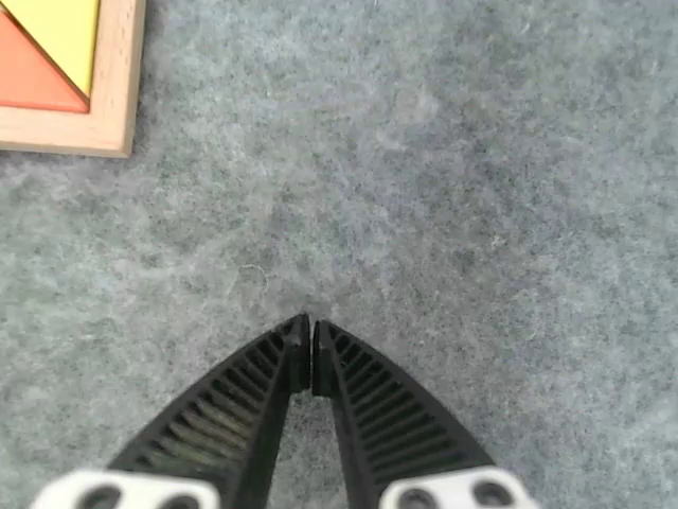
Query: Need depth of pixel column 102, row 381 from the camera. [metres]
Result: 0.128 m
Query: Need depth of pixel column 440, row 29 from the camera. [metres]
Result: 0.148 m
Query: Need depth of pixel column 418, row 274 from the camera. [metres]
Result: 0.140 m
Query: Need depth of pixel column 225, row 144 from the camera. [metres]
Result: 0.138 m
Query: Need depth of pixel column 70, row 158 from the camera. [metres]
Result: 0.132 m
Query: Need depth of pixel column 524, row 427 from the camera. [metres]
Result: 0.139 m
